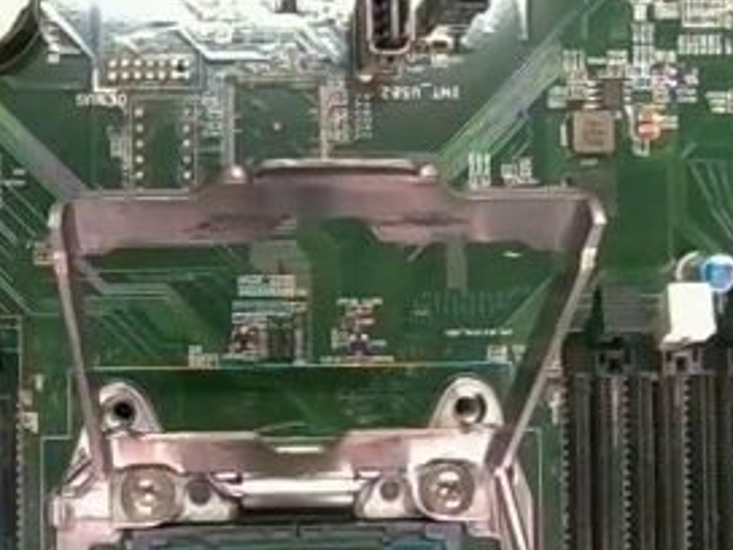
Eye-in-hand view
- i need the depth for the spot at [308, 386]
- 6.8 in or so.
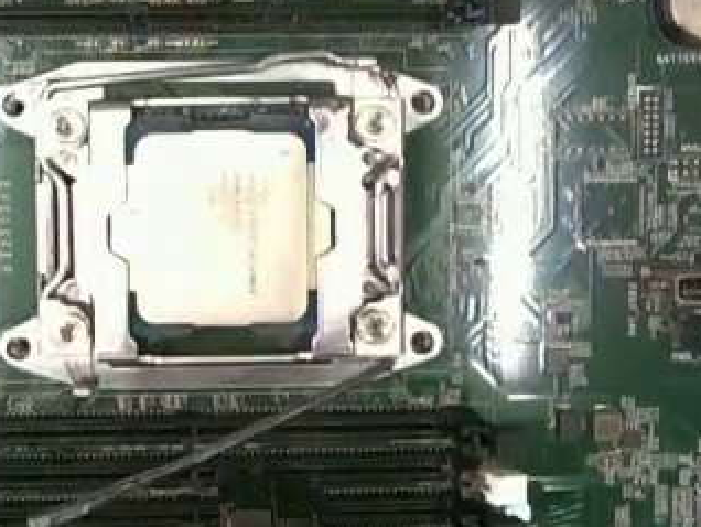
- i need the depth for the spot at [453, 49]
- 8.1 in or so.
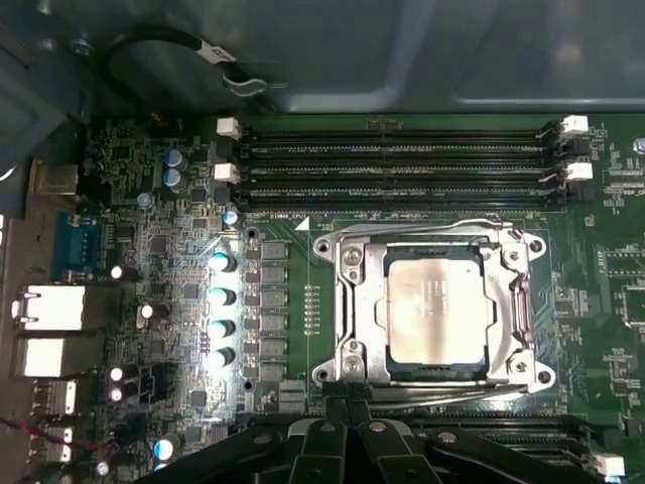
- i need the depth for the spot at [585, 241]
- 7.0 in or so.
